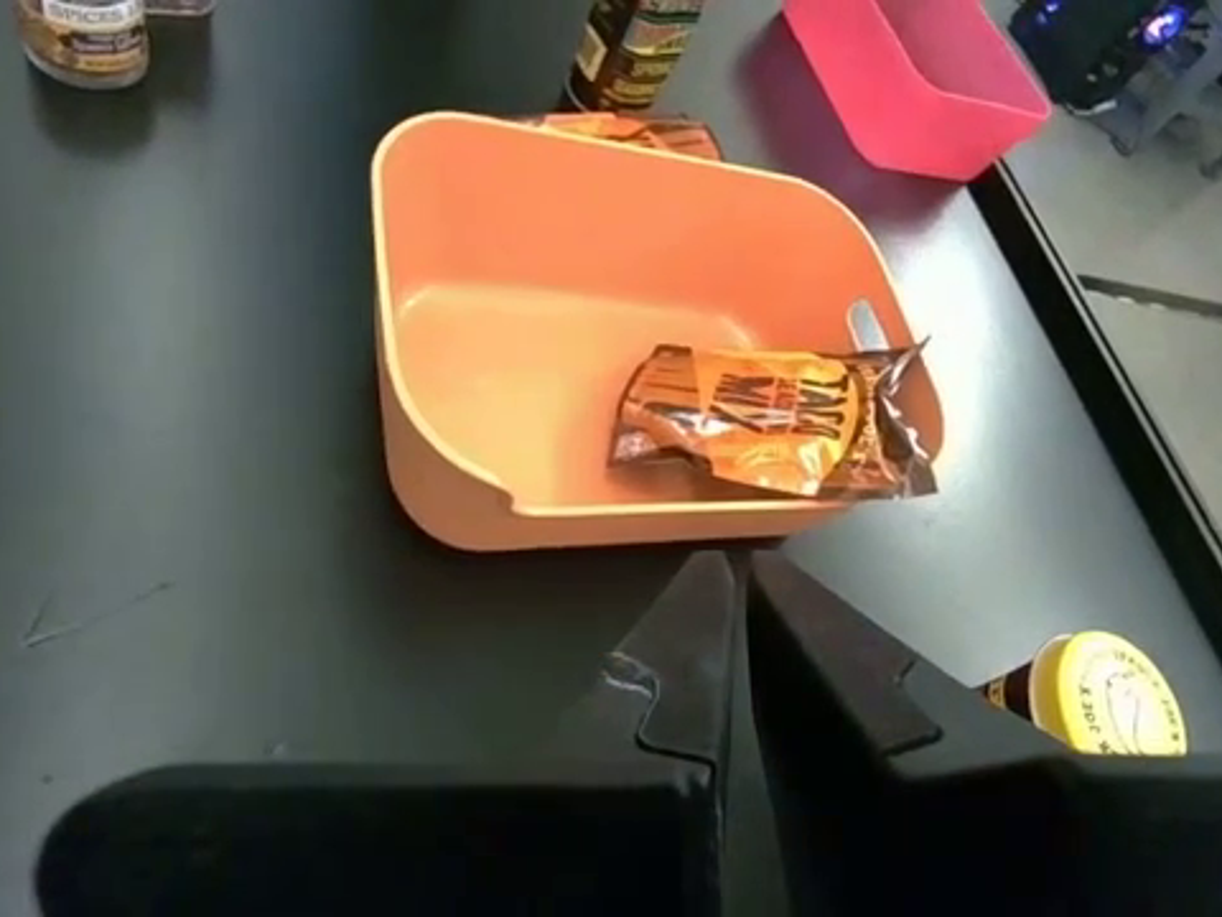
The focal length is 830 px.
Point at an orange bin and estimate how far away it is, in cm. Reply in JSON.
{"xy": [574, 250], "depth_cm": 34.3}
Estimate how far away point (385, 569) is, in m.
0.275
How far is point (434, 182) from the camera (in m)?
0.293
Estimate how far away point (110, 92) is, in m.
0.325
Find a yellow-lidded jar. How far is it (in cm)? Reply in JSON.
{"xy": [1095, 696], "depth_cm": 23.1}
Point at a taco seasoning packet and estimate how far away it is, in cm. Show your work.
Location: (785, 421)
Edge pixels: (616, 424), (904, 421)
Span in the image = sqrt((904 - 616)**2 + (424 - 421)**2) = 288 px
Physical span ~ 10.7 cm
Distance from the camera = focal length * physical span / span in the image = 830 * 10.7 / 288 = 30.8 cm
